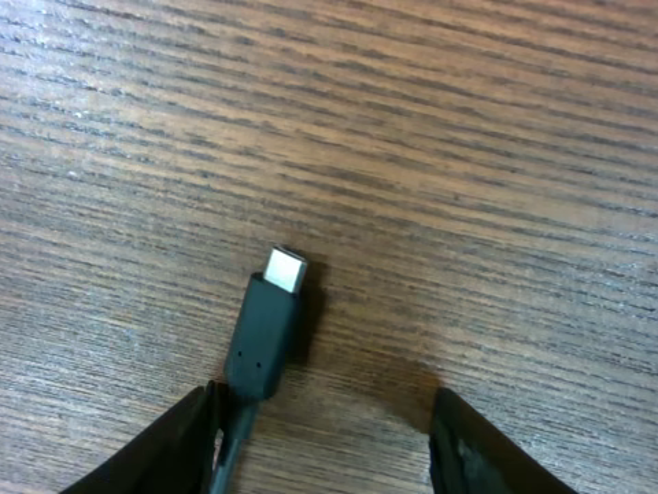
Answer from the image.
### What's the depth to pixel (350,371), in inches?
It's 3.7 in away.

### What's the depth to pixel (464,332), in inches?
It's 3.6 in away.

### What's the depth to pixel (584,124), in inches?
It's 3.2 in away.

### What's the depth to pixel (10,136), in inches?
It's 3.4 in away.

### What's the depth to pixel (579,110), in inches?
It's 3.2 in away.

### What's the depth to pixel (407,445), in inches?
It's 3.9 in away.

